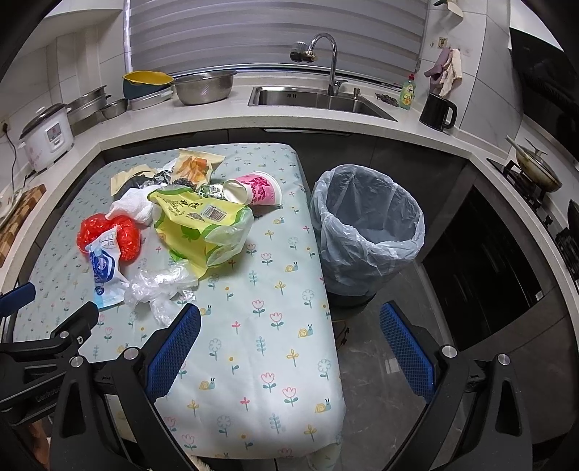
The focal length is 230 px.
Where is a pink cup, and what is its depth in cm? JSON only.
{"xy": [258, 188], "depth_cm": 34.8}
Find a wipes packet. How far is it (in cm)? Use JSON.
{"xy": [103, 250], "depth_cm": 25.0}
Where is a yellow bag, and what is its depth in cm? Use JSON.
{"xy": [206, 231], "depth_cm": 24.5}
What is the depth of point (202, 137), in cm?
61.1
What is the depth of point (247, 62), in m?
0.871
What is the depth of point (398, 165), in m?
0.770
